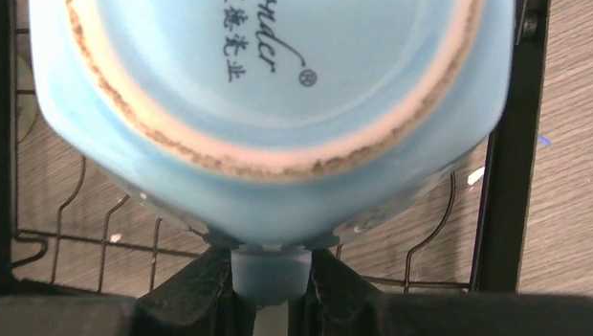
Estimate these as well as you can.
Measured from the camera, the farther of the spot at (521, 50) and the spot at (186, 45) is the spot at (521, 50).
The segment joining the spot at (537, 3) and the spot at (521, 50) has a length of 2 cm.
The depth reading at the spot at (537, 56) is 15 cm.
